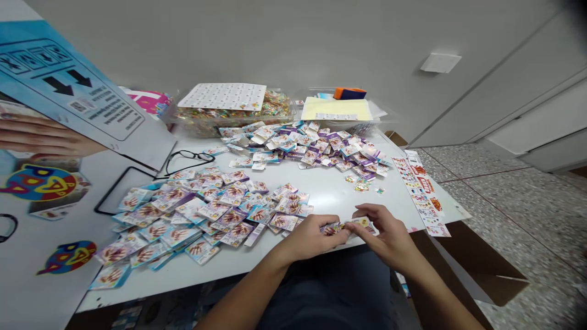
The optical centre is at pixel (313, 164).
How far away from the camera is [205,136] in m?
0.564

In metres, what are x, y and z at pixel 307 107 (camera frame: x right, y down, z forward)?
(-0.024, -0.312, 0.593)

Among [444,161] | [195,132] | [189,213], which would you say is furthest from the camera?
[444,161]

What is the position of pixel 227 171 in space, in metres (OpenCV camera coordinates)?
(-0.283, 0.027, 0.480)

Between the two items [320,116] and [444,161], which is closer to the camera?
[320,116]

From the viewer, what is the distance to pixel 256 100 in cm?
53.8

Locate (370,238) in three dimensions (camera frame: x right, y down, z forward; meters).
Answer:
(0.089, 0.149, 0.223)

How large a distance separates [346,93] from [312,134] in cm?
39.5

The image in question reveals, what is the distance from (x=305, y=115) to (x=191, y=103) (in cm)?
39.0

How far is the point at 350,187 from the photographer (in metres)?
0.478

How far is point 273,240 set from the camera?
0.347 meters

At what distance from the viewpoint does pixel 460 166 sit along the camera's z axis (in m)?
1.711

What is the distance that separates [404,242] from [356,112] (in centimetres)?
55.7

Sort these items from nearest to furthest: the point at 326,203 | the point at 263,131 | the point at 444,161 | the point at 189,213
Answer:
1. the point at 189,213
2. the point at 326,203
3. the point at 263,131
4. the point at 444,161

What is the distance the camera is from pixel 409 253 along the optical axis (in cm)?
20.7

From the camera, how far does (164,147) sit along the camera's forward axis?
497mm

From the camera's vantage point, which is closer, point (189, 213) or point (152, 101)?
point (189, 213)

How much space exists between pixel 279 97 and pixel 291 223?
2.291ft

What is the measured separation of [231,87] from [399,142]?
4.124 ft

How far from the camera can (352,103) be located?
60.7 cm

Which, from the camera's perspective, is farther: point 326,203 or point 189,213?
point 326,203

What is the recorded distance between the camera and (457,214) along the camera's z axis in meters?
0.446

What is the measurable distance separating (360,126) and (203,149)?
24.43 inches
